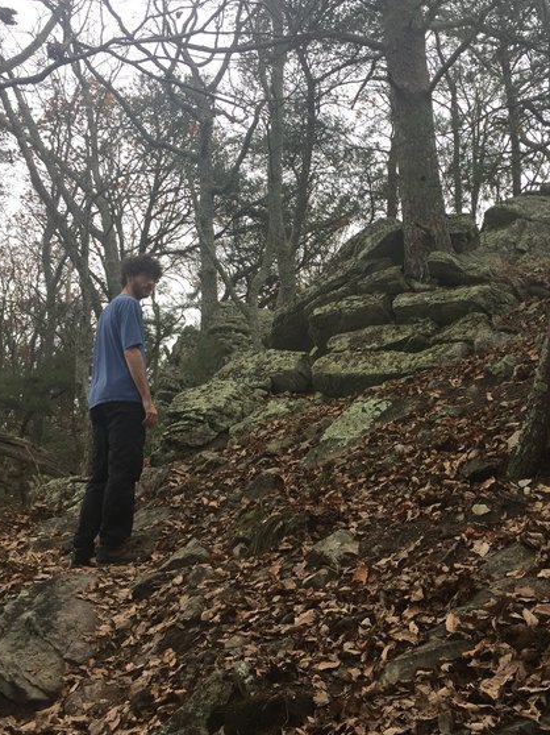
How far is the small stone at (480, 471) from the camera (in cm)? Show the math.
Endpoints: (460, 472), (497, 470)
Real size ≈ 31.1 cm
Apparent size = √((497 − 460)² + (472 − 470)²) = 37 px
Focal length ≈ 730 px
Depth = focal length × real size ÷ apparent size = 730 × 31.1 ÷ 37 = 613.6 cm
